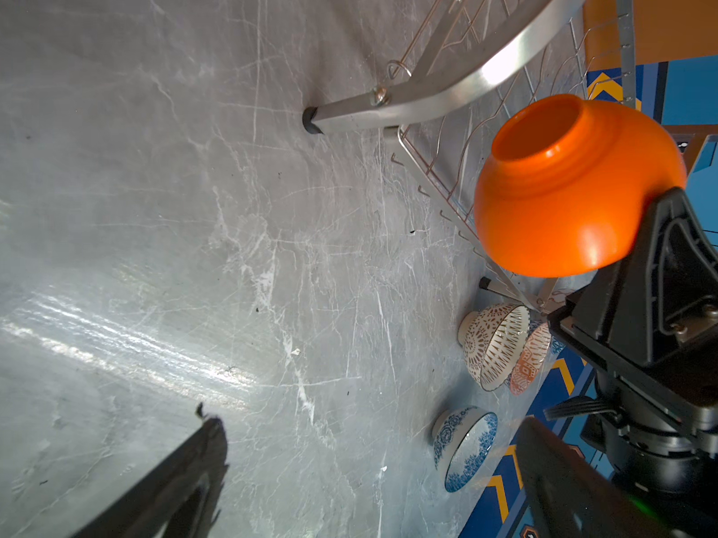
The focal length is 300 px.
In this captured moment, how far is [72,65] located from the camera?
0.461ft

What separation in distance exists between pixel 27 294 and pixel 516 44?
24.2 centimetres

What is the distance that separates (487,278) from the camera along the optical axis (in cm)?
40.9

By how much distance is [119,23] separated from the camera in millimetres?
144

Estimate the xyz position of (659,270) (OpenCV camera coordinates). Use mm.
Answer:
(145, 1, 139)

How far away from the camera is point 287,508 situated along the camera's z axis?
316 mm

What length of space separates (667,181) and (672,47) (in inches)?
15.96

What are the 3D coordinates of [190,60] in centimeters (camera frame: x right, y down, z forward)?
(-8.9, -10.4, 16.3)

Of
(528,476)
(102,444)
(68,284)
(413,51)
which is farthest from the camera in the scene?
(413,51)

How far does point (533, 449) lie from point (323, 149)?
0.664 ft

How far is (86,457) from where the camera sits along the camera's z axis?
7.66 inches

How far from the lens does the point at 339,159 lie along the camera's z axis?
0.754ft

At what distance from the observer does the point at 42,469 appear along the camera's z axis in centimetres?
18.4

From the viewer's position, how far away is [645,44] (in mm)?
377

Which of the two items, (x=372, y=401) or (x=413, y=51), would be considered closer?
(x=413, y=51)

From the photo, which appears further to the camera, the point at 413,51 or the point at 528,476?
the point at 413,51

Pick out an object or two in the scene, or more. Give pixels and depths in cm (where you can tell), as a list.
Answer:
- lattice bowl (495,344)
- plain orange bowl (573,195): 14.4 cm
- dish rack (443,93): 12.5 cm

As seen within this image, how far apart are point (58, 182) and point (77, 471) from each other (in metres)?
0.16
